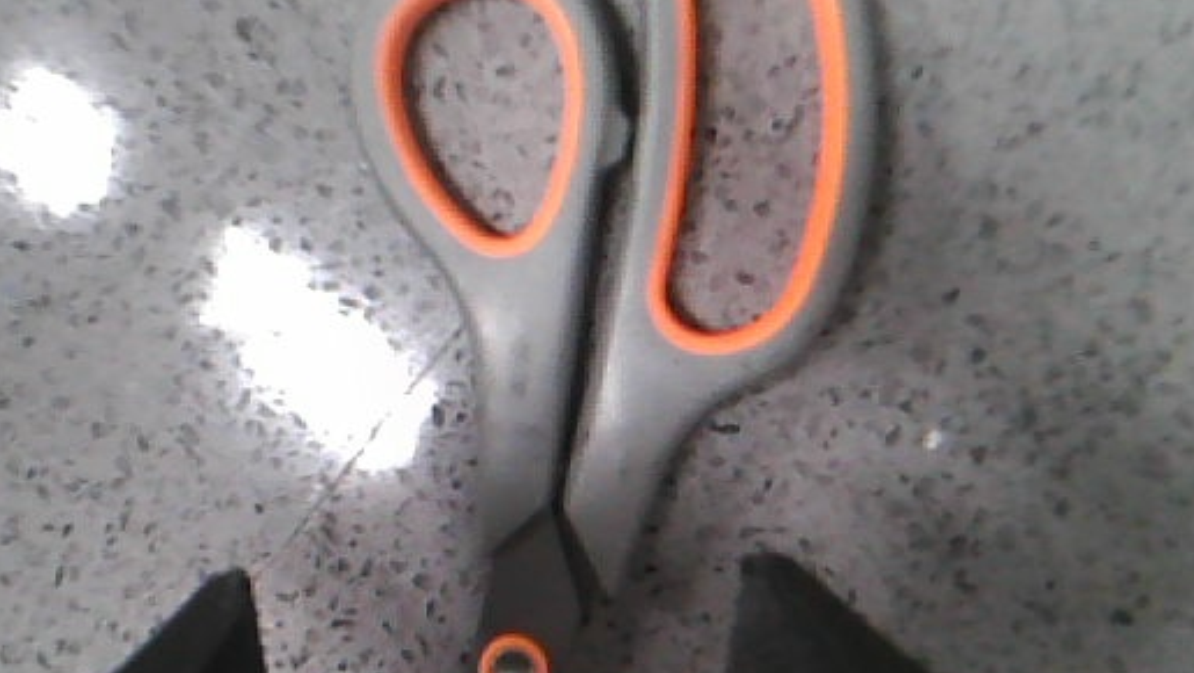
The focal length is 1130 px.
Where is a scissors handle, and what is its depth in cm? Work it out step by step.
Location: (664, 367)
Opposite edges: (627, 230), (846, 265)
Span in the image = √((846 − 627)² + (265 − 230)²) = 222 px
True span ≈ 3.3 cm
Depth = focal length × true span ÷ span in the image = 1130 × 3.3 ÷ 222 = 16.8 cm
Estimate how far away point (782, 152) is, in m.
0.175
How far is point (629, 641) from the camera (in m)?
0.179
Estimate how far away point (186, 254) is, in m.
0.183
